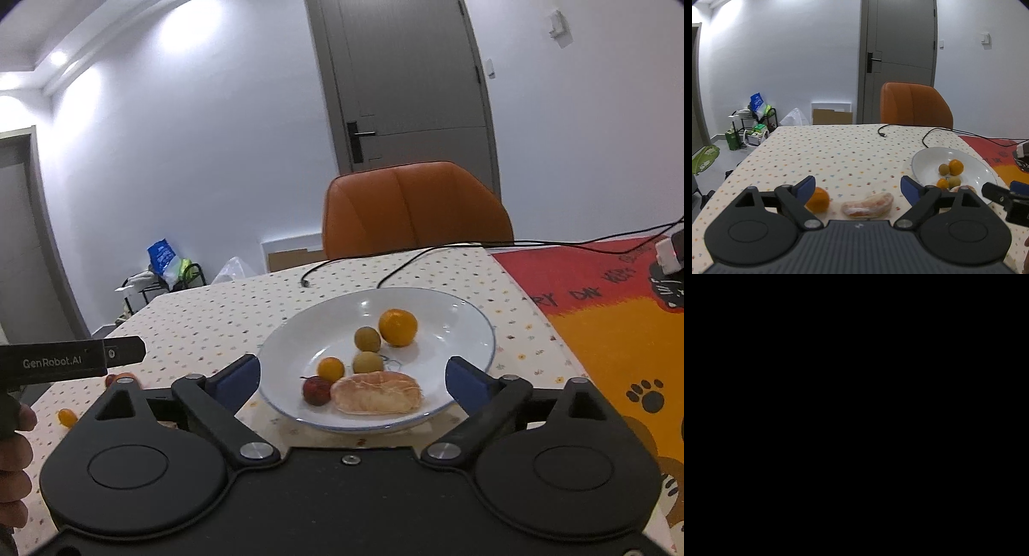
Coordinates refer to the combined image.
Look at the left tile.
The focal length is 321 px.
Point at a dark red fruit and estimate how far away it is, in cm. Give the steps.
Position in the image: (315, 390)
Endpoints: (302, 390), (330, 391)
Apparent size = √((330 − 302)² + (391 − 390)²) = 28 px
Real size ≈ 2.2 cm
Depth = focal length × real size / apparent size = 321 × 2.2 / 28 = 25.2 cm
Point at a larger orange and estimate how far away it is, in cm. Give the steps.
Position in the image: (398, 327)
Endpoints: (378, 328), (418, 328)
Apparent size = 418 − 378 = 40 px
Real size ≈ 3.7 cm
Depth = focal length × real size / apparent size = 321 × 3.7 / 40 = 29.7 cm
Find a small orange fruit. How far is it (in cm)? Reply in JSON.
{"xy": [330, 369], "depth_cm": 26.4}
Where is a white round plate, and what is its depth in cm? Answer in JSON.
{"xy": [466, 325], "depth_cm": 28.0}
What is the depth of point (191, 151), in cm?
164.9
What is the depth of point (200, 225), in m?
1.816
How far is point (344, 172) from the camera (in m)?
1.648
